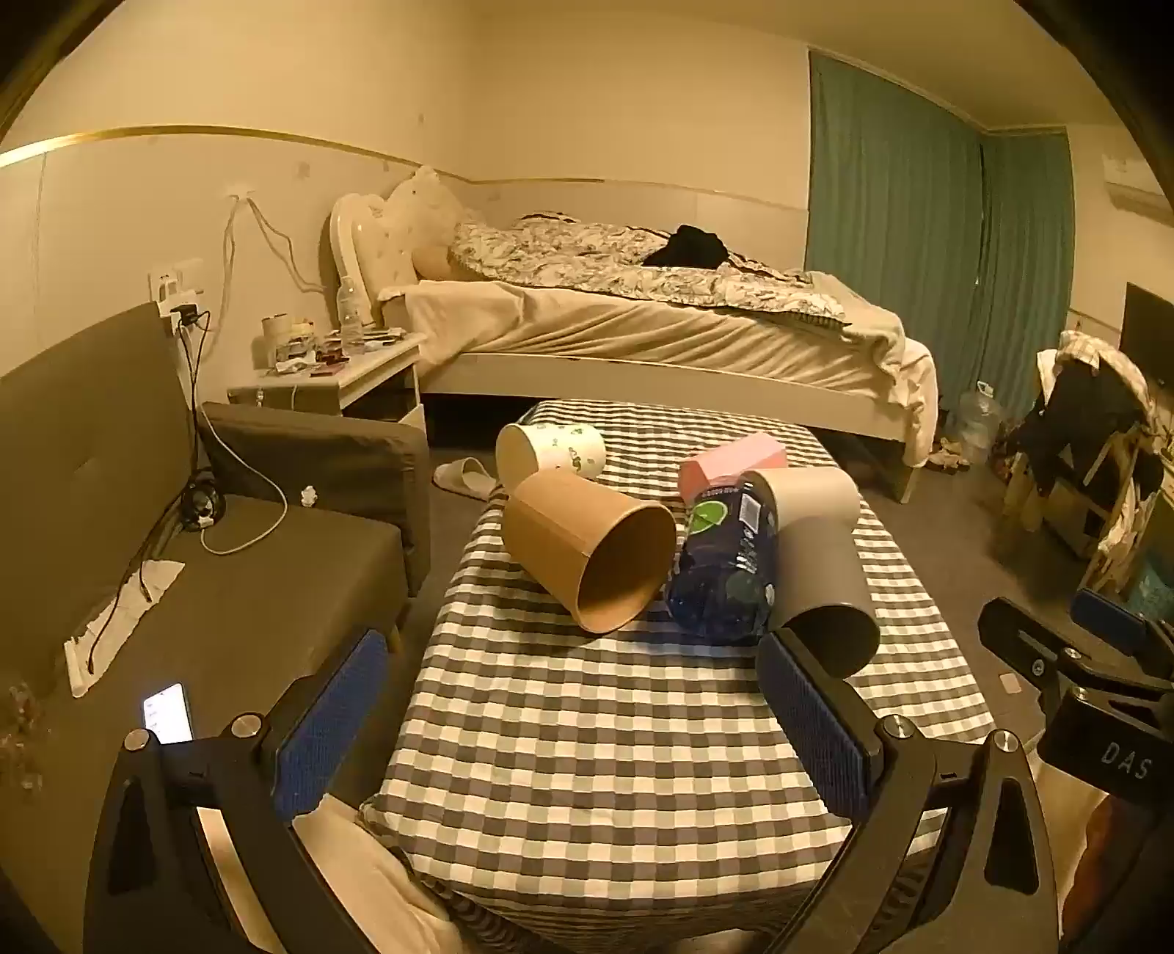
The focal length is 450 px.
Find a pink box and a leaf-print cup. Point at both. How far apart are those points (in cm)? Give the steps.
Pink box: pixel (695, 475), depth ≈ 38.0 cm
Leaf-print cup: pixel (527, 448), depth ≈ 36.7 cm
Difference in the image plane ≈ 14.4 cm
Depth difference = 38.0 - 36.7 = 1.3 cm
Distance = √(difference in the image plane² + depth difference²) = √(14.4² + 1.3²) = 14.5 cm
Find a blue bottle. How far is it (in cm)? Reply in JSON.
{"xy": [723, 574], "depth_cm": 24.6}
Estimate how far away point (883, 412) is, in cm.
124.3
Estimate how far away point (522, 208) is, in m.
2.358
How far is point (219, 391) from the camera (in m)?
0.863
